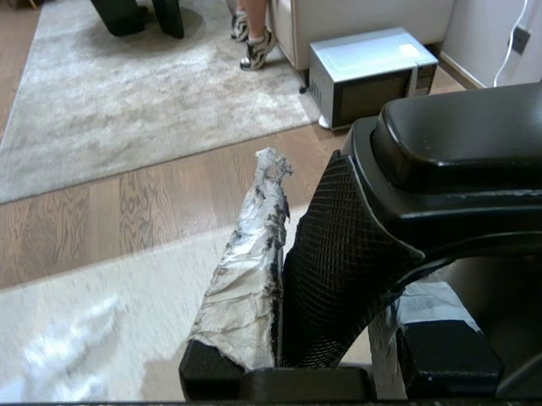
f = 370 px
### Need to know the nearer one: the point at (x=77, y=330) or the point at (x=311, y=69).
Closer: the point at (x=77, y=330)

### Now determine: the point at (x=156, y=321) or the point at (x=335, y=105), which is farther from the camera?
It would be the point at (x=335, y=105).

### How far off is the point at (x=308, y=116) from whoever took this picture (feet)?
It's roughly 6.4 feet from the lens.

